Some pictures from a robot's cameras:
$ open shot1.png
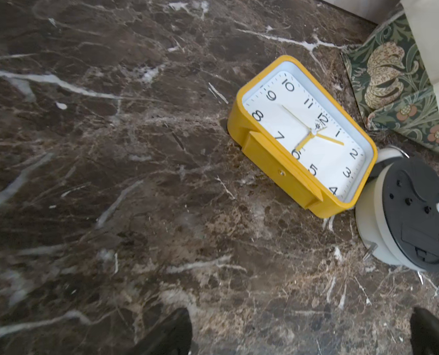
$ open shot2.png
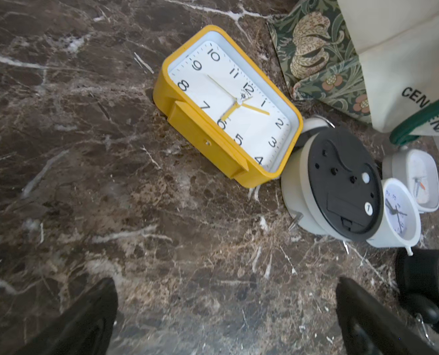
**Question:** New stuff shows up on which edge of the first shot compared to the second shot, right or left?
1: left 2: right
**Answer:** 1

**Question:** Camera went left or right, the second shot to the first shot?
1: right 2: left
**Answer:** 2

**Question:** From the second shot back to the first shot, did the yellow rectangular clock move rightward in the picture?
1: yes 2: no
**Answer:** 1

